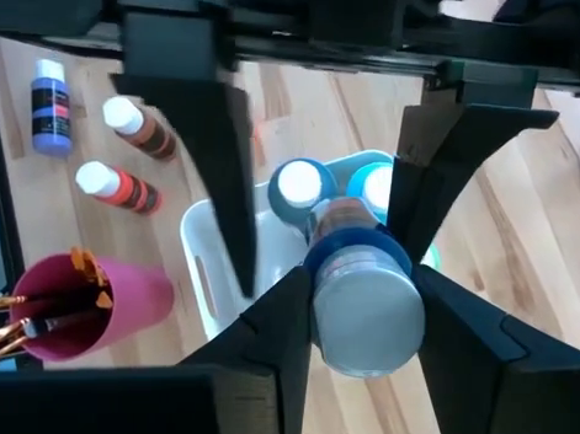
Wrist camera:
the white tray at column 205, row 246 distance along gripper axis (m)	0.246
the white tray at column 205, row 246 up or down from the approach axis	down
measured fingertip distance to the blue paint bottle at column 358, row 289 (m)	0.022
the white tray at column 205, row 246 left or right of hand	left
